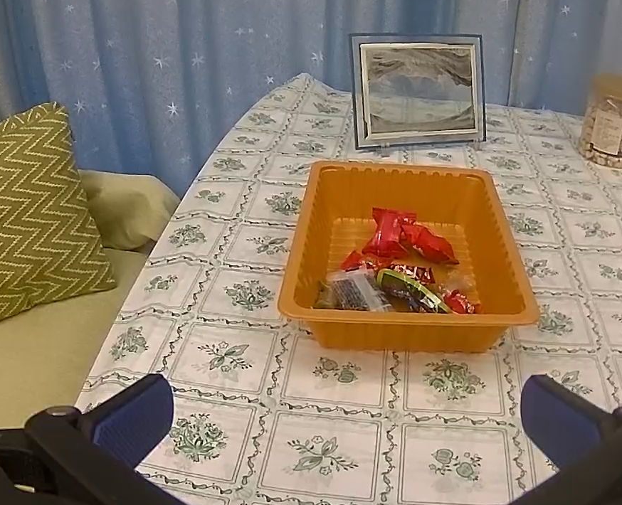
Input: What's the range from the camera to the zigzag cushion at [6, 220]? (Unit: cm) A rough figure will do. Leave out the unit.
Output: 91
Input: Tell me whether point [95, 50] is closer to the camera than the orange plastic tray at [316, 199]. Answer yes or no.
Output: No
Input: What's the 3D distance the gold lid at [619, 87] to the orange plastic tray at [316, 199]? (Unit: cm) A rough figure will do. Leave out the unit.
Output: 53
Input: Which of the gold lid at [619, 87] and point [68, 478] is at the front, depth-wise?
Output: point [68, 478]
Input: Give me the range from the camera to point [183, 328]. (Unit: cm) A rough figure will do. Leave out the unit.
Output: 49
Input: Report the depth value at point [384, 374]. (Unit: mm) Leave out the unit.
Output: 437
